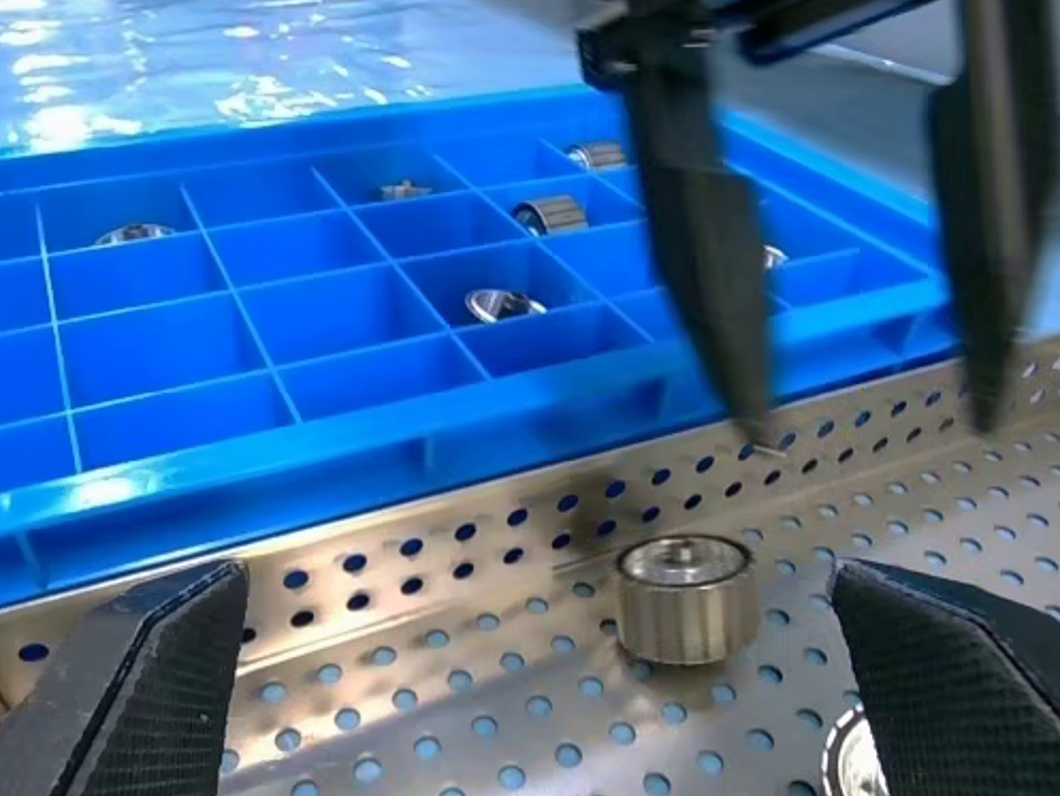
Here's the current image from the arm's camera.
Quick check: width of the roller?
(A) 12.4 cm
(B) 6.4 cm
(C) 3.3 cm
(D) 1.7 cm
C
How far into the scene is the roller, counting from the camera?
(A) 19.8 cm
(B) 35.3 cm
A
